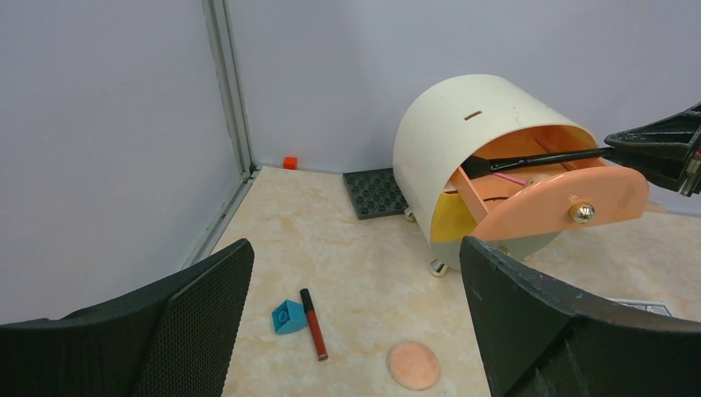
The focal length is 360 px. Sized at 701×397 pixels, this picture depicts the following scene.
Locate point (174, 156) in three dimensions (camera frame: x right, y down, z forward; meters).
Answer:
(-0.275, -0.064, 0.539)

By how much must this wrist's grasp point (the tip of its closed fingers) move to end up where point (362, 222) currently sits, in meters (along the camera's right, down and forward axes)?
(0.011, 0.022, 0.483)

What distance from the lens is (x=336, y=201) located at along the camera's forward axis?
67.3cm

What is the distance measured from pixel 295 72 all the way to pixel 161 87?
23.8cm

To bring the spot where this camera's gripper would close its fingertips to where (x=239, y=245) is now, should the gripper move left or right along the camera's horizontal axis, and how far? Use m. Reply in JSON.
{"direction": "left", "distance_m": 0.043}

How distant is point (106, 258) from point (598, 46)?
76.3cm

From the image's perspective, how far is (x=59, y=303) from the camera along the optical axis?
367 millimetres

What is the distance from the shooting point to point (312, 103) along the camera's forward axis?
68.6 centimetres

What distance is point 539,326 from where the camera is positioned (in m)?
0.084

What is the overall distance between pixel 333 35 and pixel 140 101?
32.0 cm

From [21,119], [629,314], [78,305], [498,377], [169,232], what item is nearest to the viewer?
[629,314]

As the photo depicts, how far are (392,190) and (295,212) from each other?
0.189 meters

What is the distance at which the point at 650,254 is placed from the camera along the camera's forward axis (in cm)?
59.8

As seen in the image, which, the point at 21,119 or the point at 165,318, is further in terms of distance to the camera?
the point at 21,119

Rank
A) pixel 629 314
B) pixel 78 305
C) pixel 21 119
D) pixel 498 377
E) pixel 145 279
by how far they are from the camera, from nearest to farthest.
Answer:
pixel 629 314 → pixel 498 377 → pixel 21 119 → pixel 78 305 → pixel 145 279

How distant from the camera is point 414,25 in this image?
57.6 centimetres

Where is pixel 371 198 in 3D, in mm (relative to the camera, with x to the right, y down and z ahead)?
(28, -1, 671)

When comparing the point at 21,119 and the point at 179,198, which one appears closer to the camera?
the point at 21,119

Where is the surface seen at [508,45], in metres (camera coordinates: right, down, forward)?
(0.247, -0.249, 0.575)

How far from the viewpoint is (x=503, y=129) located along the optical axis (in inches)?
15.69

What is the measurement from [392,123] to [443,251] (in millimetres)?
300

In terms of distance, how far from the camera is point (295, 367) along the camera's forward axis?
1.413 ft

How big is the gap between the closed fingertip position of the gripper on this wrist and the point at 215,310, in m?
0.061

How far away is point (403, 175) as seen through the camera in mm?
541

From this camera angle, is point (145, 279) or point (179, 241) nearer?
point (145, 279)

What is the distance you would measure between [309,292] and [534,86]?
50.6 cm

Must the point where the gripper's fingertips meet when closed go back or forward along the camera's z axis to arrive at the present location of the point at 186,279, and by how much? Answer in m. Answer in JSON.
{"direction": "back", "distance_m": 0.051}
